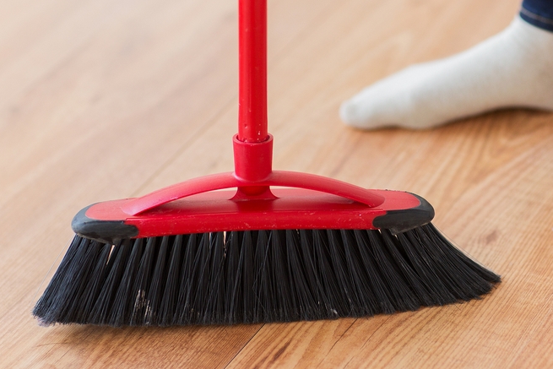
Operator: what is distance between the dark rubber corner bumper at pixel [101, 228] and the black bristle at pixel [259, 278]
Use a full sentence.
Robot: The estimated distance from the black bristle at pixel [259, 278] to the dark rubber corner bumper at pixel [101, 228] is 11.6 cm.
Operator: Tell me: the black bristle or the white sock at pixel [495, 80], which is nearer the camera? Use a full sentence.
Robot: Between the black bristle and the white sock at pixel [495, 80], the lens is nearest to the black bristle.
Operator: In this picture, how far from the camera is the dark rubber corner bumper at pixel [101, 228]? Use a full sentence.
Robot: The camera's distance to the dark rubber corner bumper at pixel [101, 228] comes out to 88.1 cm.
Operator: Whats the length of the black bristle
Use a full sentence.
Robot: The real-world length of the black bristle comes to approximately 31.9 cm.
